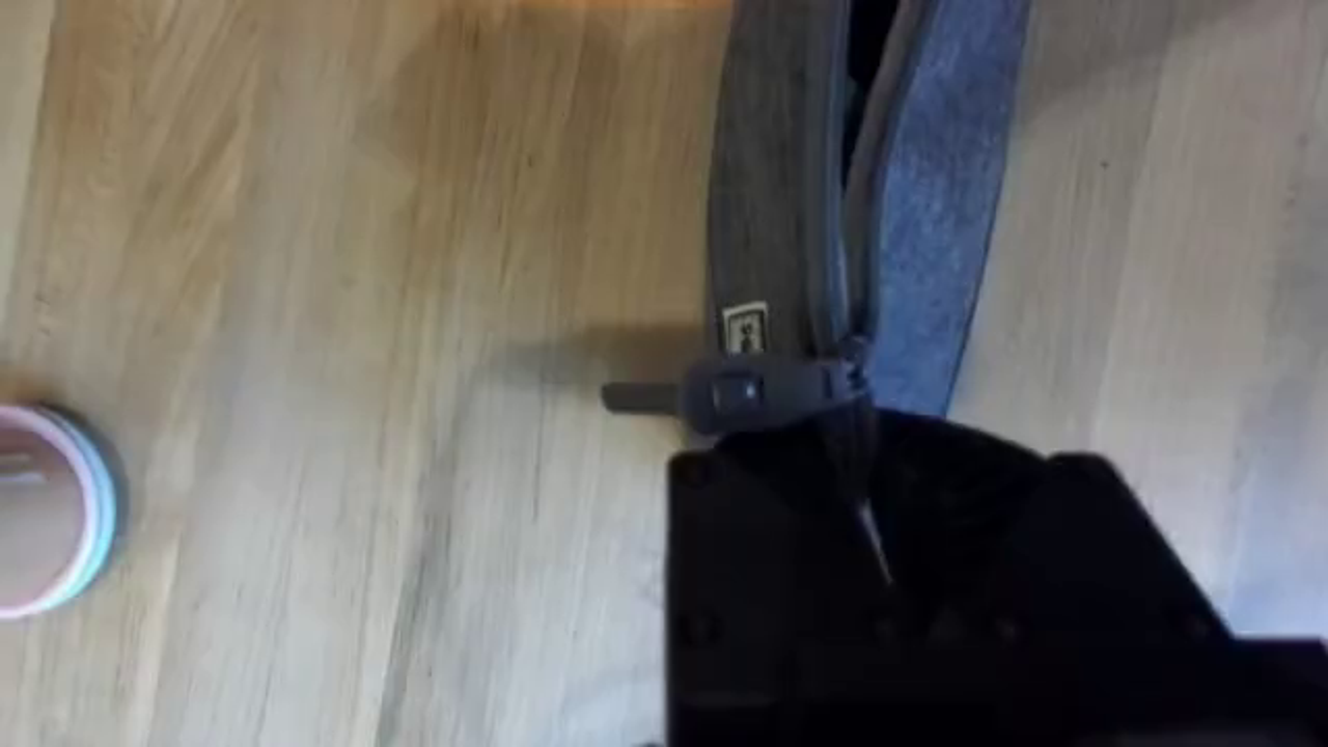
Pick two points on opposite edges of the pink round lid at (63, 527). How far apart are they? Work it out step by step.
True size ~ 7.4 cm
Endpoints: (63, 409), (63, 604)
Size in pixels = 604 - 409 = 195 px
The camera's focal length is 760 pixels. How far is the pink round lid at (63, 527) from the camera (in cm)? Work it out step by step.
Distance from the camera = focal length * true size / size in pixels = 760 * 7.4 / 195 = 28.8 cm
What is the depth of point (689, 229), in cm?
27.3
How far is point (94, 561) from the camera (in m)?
0.29
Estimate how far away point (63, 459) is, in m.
0.28
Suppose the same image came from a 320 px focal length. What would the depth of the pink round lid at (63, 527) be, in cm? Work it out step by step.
Distance from the camera = focal length * true size / size in pixels = 320 * 7.4 / 195 = 12.1 cm
